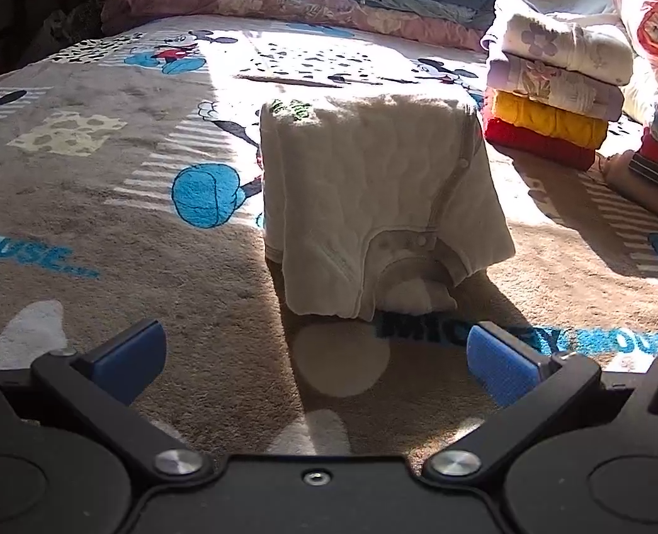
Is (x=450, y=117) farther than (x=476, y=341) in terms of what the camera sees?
Yes

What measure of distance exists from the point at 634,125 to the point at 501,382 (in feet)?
3.88

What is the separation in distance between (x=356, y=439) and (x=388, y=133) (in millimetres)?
246

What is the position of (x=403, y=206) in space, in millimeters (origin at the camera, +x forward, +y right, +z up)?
(394, 64, 51)

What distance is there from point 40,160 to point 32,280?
0.24 meters

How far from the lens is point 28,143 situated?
0.54 m

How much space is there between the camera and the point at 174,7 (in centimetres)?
132.6

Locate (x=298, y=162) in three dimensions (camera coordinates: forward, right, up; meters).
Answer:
(0.347, -0.023, 0.078)

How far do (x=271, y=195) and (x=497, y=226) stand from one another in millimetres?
203

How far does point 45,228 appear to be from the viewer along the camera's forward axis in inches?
16.05

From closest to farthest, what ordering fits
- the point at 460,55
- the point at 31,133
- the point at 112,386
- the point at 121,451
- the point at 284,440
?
the point at 121,451 < the point at 112,386 < the point at 284,440 < the point at 31,133 < the point at 460,55

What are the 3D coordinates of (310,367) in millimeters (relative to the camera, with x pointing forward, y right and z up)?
(338, -13, -73)

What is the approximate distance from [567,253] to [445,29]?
3.673ft

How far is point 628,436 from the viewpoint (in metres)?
0.06

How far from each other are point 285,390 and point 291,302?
0.207ft

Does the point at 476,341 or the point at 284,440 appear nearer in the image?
the point at 476,341

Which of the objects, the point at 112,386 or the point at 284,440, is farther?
the point at 284,440

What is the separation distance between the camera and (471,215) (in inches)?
15.86

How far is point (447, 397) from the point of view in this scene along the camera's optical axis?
330 mm

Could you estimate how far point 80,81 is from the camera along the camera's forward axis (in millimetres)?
740

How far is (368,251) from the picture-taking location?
14.44 inches

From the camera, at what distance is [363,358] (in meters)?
0.35

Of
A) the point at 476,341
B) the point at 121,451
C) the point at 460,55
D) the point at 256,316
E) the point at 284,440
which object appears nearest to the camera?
the point at 121,451
